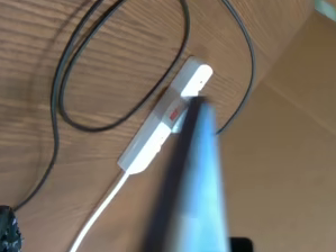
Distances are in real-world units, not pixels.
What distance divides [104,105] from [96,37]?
4.36 inches

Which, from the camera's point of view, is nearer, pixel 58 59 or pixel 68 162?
pixel 58 59

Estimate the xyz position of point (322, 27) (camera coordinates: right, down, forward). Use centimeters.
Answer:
(36.4, -23.2, 82.1)

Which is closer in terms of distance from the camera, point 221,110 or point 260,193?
point 221,110

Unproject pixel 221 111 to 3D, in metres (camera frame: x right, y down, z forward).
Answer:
(0.121, -0.032, 0.807)

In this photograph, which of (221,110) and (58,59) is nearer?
(58,59)

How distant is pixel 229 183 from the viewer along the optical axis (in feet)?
2.952

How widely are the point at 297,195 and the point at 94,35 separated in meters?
0.646

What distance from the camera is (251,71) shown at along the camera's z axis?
2.550ft

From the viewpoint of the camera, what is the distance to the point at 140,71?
18.10 inches

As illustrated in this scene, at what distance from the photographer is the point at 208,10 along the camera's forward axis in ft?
1.588

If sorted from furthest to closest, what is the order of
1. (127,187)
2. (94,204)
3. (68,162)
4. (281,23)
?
(281,23), (127,187), (94,204), (68,162)

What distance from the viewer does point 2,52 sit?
295 mm

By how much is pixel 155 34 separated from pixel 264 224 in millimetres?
597

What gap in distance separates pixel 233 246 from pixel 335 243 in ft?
2.108

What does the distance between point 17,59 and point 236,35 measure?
389 millimetres

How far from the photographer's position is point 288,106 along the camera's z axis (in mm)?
848

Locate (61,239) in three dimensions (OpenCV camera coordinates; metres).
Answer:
(-0.168, 0.178, 0.611)

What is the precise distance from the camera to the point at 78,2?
315 millimetres

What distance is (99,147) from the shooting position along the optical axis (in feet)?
1.669

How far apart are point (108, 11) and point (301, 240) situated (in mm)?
698

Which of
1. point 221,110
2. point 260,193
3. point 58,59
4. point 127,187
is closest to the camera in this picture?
point 58,59

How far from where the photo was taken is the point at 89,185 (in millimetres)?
559
